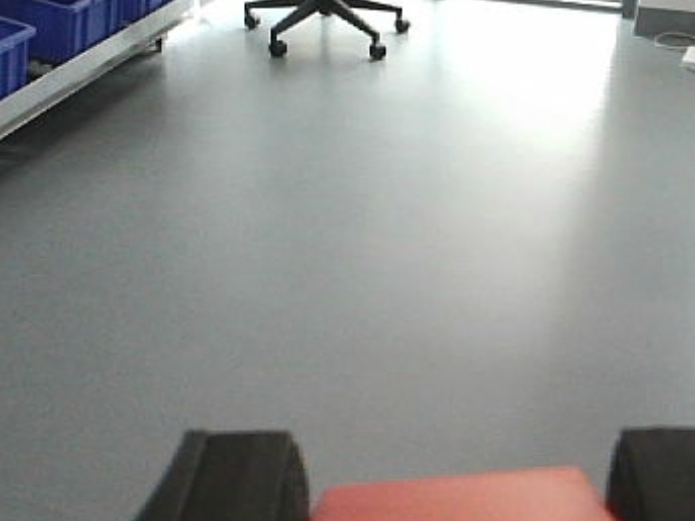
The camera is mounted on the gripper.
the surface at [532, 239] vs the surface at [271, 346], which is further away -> The surface at [532, 239]
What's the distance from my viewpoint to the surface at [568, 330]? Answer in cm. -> 202 cm
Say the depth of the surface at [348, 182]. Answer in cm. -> 264 cm
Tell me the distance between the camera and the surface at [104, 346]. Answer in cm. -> 197 cm
